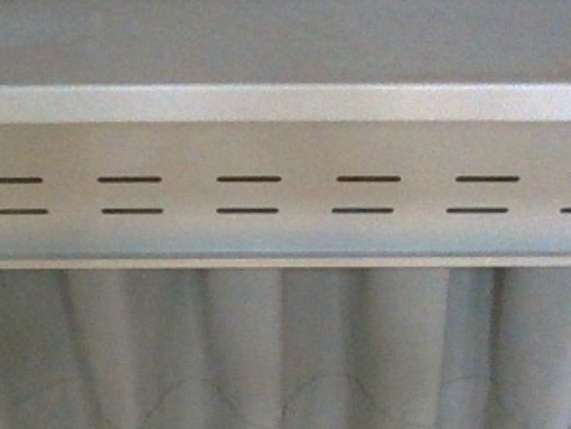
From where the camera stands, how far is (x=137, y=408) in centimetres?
72.7

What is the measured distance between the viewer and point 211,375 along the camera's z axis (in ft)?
2.556

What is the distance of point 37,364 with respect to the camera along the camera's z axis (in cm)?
73.9

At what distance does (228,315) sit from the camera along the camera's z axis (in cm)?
73.7

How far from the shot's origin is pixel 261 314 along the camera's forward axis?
74.6 centimetres

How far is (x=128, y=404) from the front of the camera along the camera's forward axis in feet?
2.383
